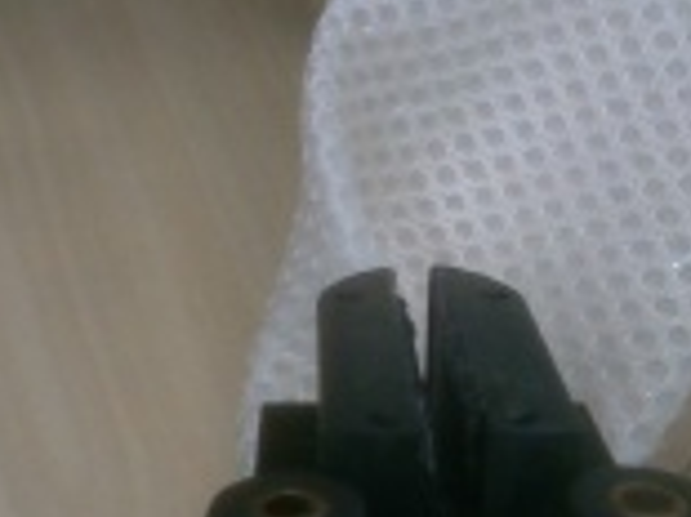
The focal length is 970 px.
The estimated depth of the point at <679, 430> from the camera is 0.116 metres.
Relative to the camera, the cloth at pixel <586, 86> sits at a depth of 0.134 metres.
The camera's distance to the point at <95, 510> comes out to 0.189 metres.
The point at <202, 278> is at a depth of 0.203 metres.
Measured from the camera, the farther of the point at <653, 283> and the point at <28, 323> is the point at <28, 323>.
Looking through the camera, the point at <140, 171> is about 0.214 metres away.
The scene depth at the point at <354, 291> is 0.099 metres.
